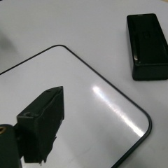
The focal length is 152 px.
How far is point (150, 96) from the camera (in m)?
0.182
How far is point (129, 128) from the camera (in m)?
0.157
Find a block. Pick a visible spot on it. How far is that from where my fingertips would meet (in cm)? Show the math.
Where the fingertips would meet: at (115, 95), depth ≈ 11.2 cm
Block: at (148, 45), depth ≈ 20.0 cm
Forward = object depth - fingertip depth = 20.0 - 11.2 = 8.8 cm
Right of the fingertips ≈ 5.1 cm
Down from the fingertips ≈ -6.0 cm
Straight-line distance = √(forward² + right² + down²) = √(8.8² + 5.1² + (-6.0)²) = 11.8 cm
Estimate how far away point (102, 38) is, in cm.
26.5
